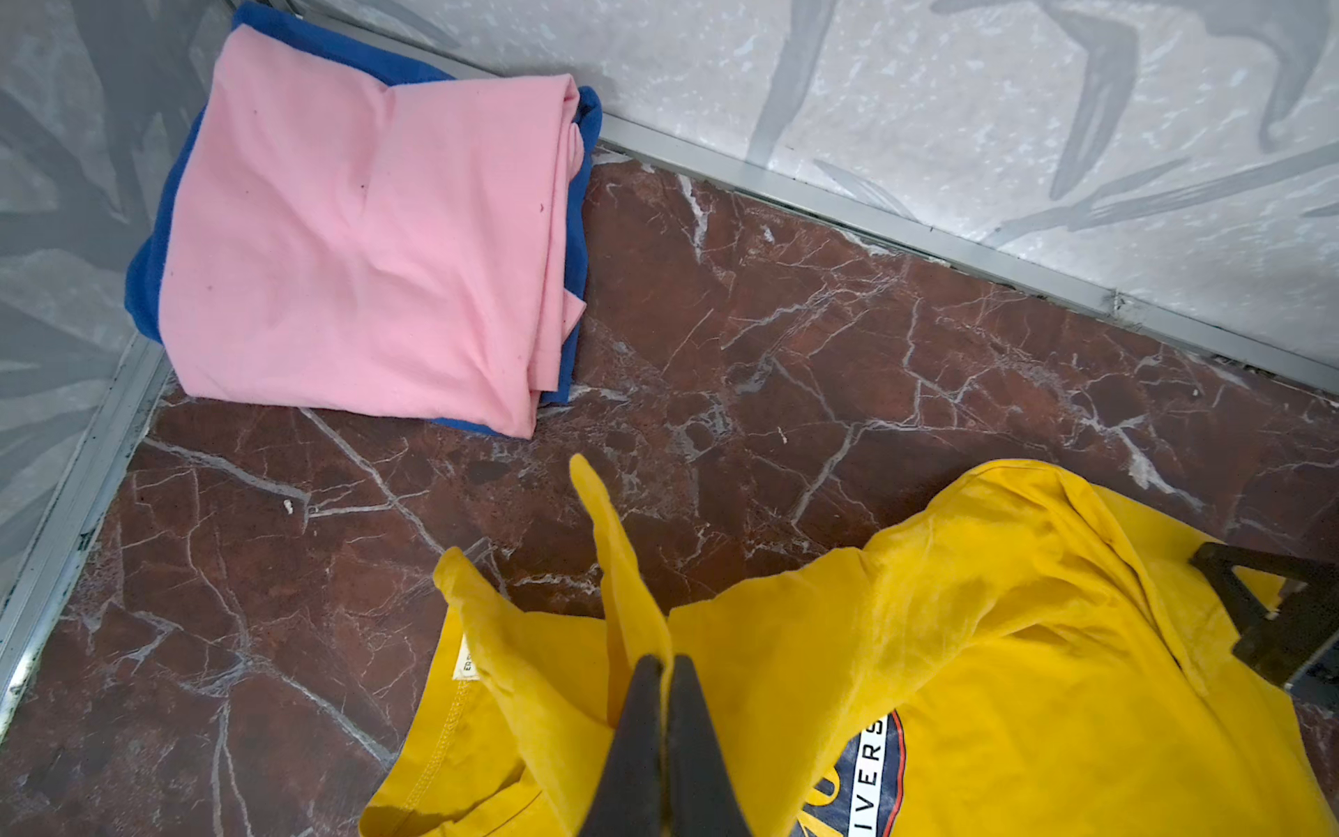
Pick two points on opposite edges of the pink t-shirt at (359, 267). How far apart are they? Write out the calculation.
Actual size ≈ 23.0 cm
Edges: (335, 409), (397, 54)
Apparent size = √((397 - 335)² + (409 - 54)²) = 360 px
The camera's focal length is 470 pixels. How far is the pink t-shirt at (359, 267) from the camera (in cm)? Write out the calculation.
Distance = focal length · actual size / apparent size = 470 · 23.0 / 360 = 30.0 cm
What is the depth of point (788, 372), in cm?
33.9
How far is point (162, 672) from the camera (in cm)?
27.6
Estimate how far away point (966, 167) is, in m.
0.332
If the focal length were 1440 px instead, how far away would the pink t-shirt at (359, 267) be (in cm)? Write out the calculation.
Distance = focal length · actual size / apparent size = 1440 · 23.0 / 360 = 92.0 cm
